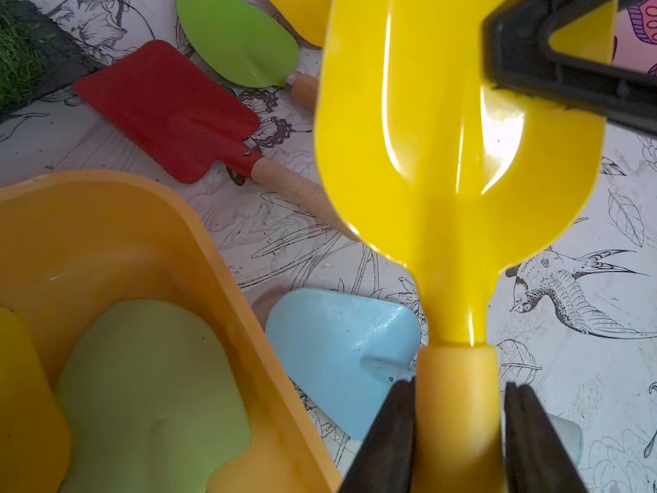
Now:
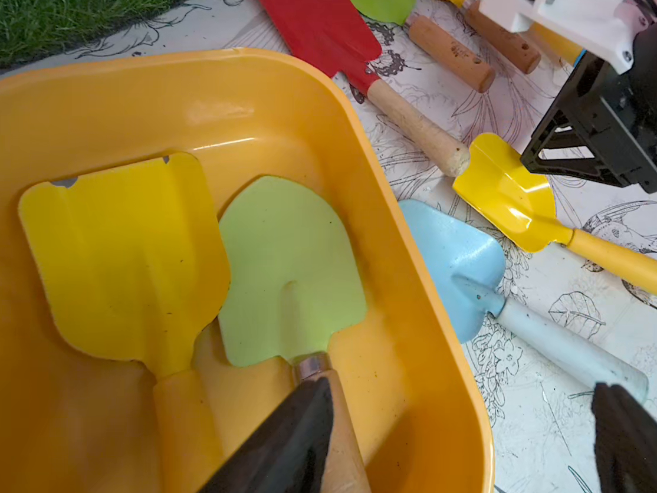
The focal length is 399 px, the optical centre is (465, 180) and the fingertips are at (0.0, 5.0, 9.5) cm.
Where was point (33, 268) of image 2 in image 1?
out of view
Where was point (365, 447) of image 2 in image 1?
out of view
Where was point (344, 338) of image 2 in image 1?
[231, 472]
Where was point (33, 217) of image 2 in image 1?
out of view
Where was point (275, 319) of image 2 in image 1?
[139, 474]
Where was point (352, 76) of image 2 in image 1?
[227, 159]
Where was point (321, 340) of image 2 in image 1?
[198, 486]
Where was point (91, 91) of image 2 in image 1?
out of view
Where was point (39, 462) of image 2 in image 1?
out of view
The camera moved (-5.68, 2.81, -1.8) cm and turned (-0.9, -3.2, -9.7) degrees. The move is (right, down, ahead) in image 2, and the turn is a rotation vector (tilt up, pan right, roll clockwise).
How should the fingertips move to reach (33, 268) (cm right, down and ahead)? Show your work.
Same point in image 1: out of view, so can't triangulate
Depth by eye ≈ 17.7 cm
Right of the camera ≈ -19.2 cm
Down from the camera ≈ 3.7 cm
Offset = (right, down, depth) − fingertips = (-19.2, 3.7, 17.7) − (0.0, 5.0, 9.5) = (-19.2, -1.3, 8.2) cm
Is that point where the fingertips would close? no
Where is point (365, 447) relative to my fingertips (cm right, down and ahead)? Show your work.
Same point in image 1: out of view, so can't triangulate
Depth by eye ≈ 20.5 cm
Right of the camera ≈ -5.1 cm
Down from the camera ≈ 12.9 cm
Offset = (right, down, depth) − fingertips = (-5.1, 12.9, 20.5) − (0.0, 5.0, 9.5) = (-5.1, 7.9, 11.0) cm
Is that point where the fingertips would close? no
